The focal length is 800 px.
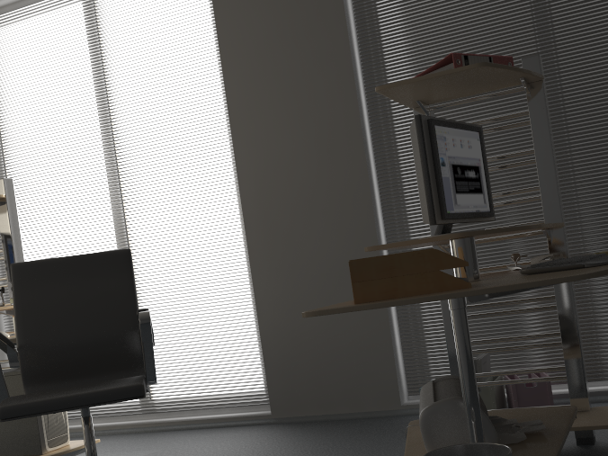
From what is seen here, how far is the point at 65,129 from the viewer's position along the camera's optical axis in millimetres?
5441

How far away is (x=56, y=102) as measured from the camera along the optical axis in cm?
535

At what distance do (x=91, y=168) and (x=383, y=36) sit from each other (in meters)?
2.08

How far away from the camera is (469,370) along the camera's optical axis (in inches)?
79.1

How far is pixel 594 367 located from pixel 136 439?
105 inches

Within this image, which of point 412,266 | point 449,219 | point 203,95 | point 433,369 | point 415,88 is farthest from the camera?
point 203,95

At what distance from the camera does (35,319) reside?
3.23m

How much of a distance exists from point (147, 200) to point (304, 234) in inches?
47.8

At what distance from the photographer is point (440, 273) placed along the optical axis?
2.06 meters

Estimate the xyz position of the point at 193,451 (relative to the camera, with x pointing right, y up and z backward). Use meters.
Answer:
(-0.57, -1.17, -4.12)

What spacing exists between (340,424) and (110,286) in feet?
5.30

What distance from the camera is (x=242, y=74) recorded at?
4681 millimetres

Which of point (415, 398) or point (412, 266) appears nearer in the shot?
point (412, 266)

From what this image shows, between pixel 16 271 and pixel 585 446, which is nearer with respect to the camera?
pixel 585 446

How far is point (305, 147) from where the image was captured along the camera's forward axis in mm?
4521

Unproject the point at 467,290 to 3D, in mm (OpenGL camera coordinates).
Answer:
(401, -155, -1939)

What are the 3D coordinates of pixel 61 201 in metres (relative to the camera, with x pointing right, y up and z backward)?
(-1.63, 0.17, -5.46)

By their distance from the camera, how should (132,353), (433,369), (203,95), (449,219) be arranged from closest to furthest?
(449,219), (132,353), (433,369), (203,95)

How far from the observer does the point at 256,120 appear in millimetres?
4647

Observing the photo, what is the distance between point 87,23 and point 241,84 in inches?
52.0

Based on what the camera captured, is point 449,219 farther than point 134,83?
No

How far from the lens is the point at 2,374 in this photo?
286cm

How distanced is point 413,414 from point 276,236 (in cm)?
126
